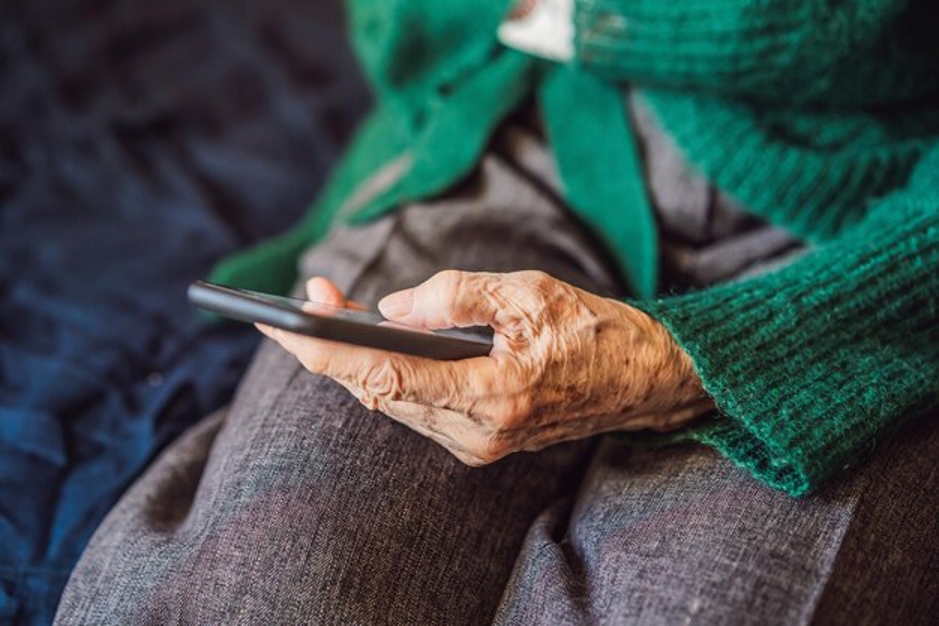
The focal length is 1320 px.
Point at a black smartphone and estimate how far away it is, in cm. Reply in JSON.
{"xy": [335, 323], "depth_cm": 54.4}
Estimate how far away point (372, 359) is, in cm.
57.7
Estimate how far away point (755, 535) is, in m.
0.595
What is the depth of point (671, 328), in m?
0.621
